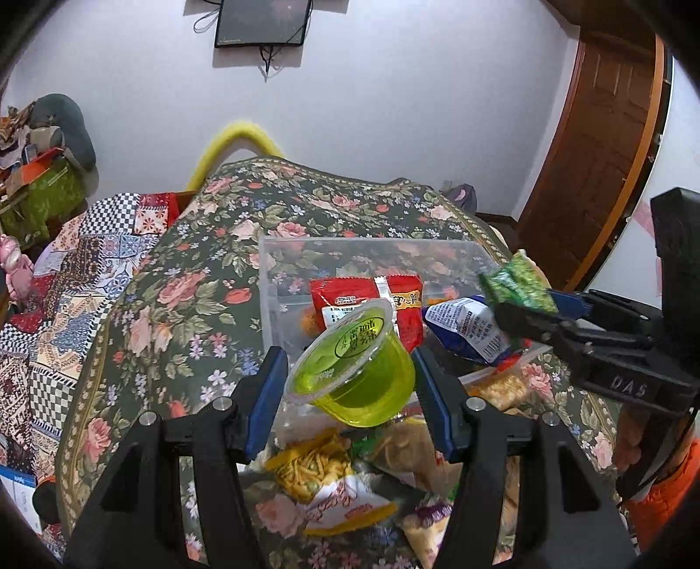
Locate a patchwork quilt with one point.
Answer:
[65,280]

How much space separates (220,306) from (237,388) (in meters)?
0.193

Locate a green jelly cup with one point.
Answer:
[355, 372]

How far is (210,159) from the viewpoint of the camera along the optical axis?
112.1cm

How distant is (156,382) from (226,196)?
13.53 inches

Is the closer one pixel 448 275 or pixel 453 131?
pixel 448 275

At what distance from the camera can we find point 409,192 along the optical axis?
0.613 meters

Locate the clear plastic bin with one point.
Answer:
[279,249]

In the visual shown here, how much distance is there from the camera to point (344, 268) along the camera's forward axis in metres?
0.275

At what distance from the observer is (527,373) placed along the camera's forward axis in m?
0.263

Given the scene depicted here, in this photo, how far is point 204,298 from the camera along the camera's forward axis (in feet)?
0.827

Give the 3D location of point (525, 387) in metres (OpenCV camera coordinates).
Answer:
(0.162, 0.097, 0.197)

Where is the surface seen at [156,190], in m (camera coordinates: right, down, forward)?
(-1.045, -0.497, 1.109)

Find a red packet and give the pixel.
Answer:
[393, 293]

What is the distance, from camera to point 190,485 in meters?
0.128

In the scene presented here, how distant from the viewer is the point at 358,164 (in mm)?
1416

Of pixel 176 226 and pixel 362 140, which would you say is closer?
pixel 176 226

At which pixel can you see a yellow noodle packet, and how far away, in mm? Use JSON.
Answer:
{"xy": [319, 473], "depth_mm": 148}

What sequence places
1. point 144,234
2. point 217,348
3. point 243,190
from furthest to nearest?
point 144,234, point 243,190, point 217,348

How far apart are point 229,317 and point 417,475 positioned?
21.5 cm

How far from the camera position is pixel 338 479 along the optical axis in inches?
5.67

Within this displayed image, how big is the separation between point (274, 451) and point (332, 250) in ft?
0.602

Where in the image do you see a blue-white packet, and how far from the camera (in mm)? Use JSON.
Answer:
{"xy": [467, 326], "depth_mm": 214}
